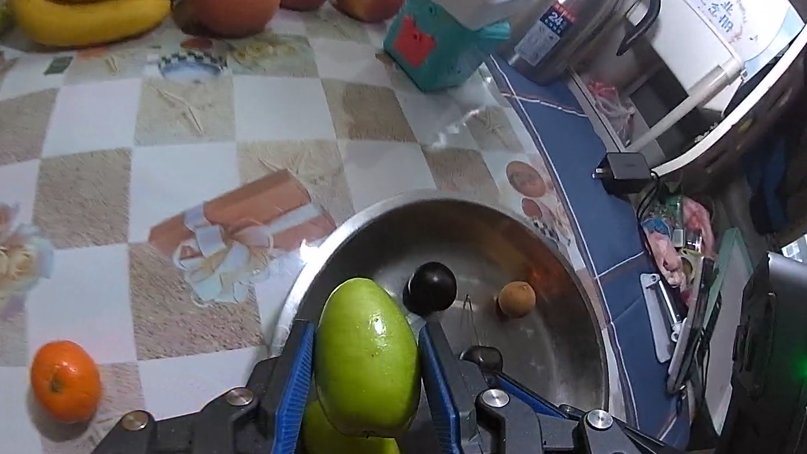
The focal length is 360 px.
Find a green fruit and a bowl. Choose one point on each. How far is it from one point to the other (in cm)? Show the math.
Green fruit: at (367, 359), depth: about 10.4 cm
Bowl: at (583, 350), depth: about 21.8 cm
Gap in the image plane: about 16.9 cm
Depth gap = 21.8 - 10.4 = 11.4 cm
Distance = sqrt(gap in the image plane^2 + depth gap^2) = sqrt(16.9^2 + 11.4^2) = 20.4 cm
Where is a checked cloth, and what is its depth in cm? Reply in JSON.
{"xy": [84, 176], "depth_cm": 15.9}
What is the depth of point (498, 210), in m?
0.221
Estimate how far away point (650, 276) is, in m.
0.328
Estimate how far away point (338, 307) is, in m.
0.118
